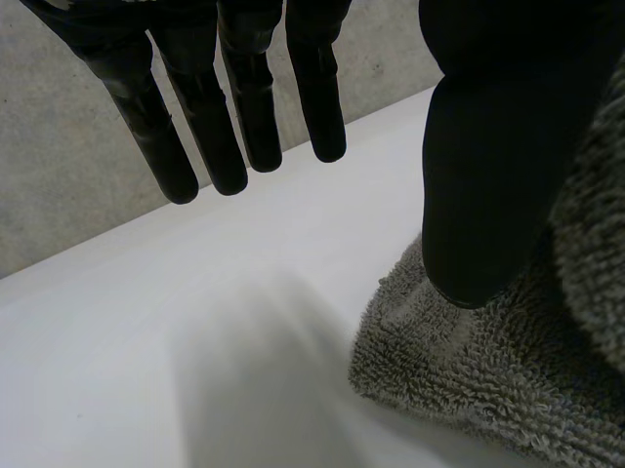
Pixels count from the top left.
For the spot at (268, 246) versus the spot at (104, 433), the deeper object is the spot at (268, 246).
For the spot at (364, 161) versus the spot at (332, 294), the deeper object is the spot at (364, 161).
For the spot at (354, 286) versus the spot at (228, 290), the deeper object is the spot at (228, 290).
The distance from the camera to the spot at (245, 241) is three hundred ninety-four millimetres.
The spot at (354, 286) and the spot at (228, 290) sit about one hundred twelve millimetres from each other.
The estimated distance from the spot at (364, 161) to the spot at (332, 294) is two hundred seventy-nine millimetres.
